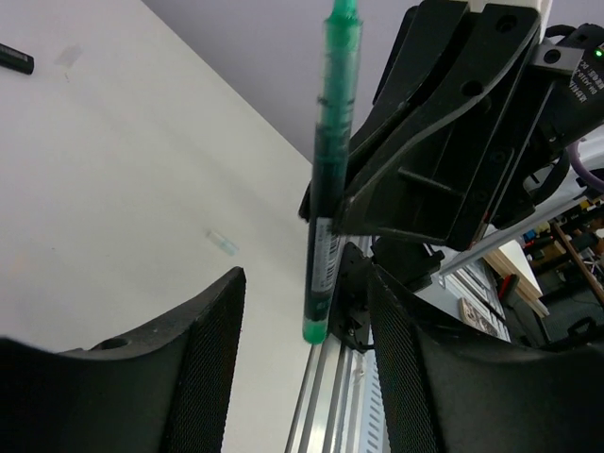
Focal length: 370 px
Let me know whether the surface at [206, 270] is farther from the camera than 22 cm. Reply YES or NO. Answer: YES.
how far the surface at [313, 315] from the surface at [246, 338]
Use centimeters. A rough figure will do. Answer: 29 cm.
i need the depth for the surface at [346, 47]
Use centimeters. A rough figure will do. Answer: 8 cm.
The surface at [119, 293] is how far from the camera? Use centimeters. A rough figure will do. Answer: 33 cm.
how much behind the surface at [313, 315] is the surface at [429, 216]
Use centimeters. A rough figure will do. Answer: 3 cm.
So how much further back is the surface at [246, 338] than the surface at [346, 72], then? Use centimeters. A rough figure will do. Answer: 31 cm.
